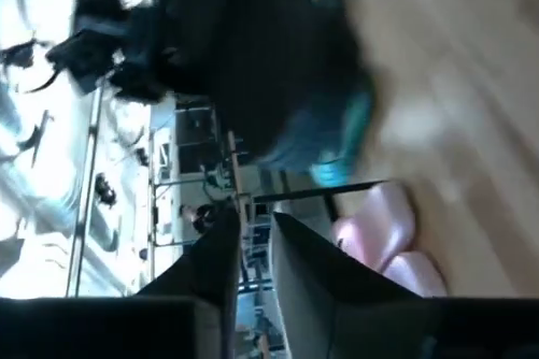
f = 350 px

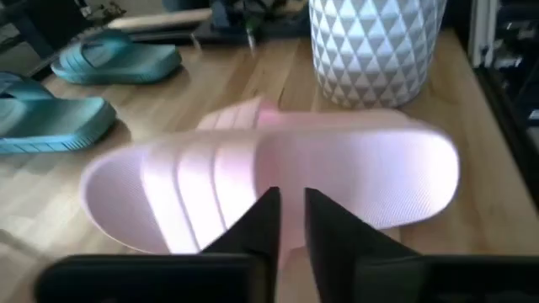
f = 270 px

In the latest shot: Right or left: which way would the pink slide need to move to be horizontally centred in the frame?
right
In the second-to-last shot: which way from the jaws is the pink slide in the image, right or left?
right
